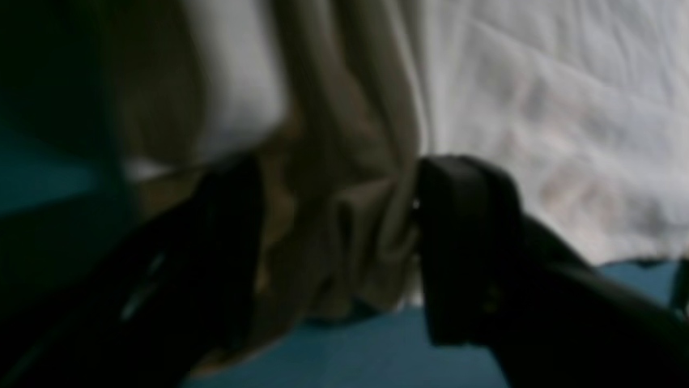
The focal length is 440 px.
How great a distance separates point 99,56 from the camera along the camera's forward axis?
0.289ft

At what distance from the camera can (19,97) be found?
84 mm

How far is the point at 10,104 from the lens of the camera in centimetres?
8.3

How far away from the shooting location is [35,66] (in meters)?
0.085

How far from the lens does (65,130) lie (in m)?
0.088

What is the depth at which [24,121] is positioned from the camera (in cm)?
8.4

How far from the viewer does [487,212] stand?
7.8 cm

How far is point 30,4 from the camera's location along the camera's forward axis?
85 millimetres

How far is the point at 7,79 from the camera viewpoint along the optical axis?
0.271 ft
